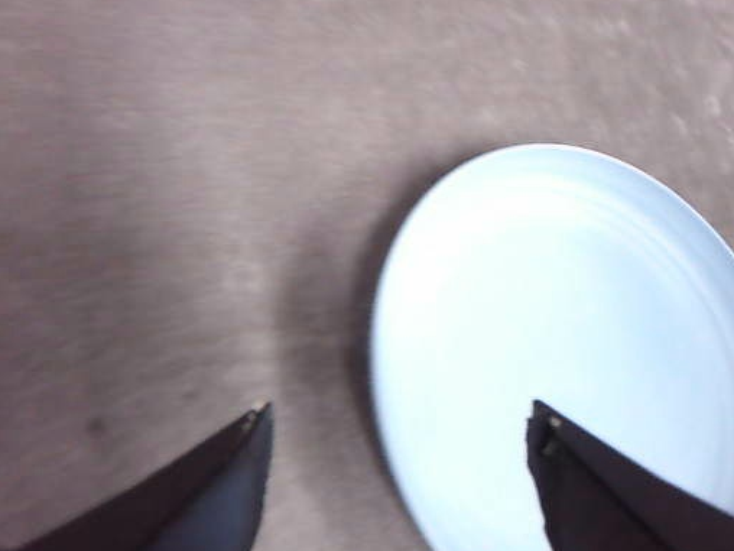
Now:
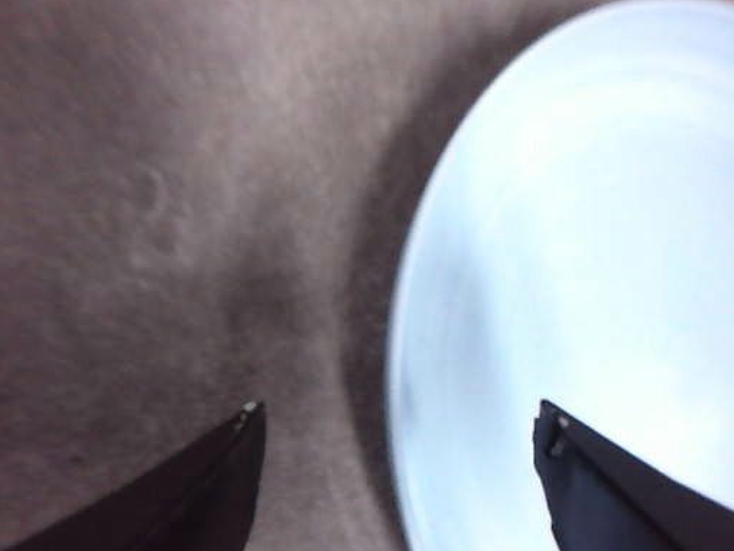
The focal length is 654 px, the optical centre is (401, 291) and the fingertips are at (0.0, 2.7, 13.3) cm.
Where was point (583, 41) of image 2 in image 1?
[497, 166]
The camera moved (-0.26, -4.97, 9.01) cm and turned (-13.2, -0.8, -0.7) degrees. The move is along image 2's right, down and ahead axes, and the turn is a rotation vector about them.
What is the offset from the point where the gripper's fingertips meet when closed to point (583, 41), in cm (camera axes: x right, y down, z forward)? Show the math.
Same point in image 1: (497, 166)
Lens distortion: small
With the camera's turn undone = (497, 166) rotated by (13.2, 0.8, 0.7) degrees = (517, 0)
Shift in x = 517 - 583 = -66 px
Pixels from centre = 517 - 401 = 116 px
Depth = (focal length * move right - pixels from centre * move ahead) / shift = (654 * (-0.26) - 116 * 9.01) / (-66) = (-170.04 - 1045.16) / (-66) = -1215.2 / (-66) = 18.4 cm
Right of the camera = (x - centre x) * depth / focal length = (583 - 401) * 18.4 / 654 = 5.1 cm
Down from the camera = (y - centre y) * depth / focal length = (41 - 291) * 18.4 / 654 = -7.0 cm
From the fingertips = (right, down, depth) - fingertips = (5.1, -7.0, 18.4) - (0.0, 2.7, 13.3) = (5.1, -9.7, 5.1) cm
Would closing now pinch that exact spot? no
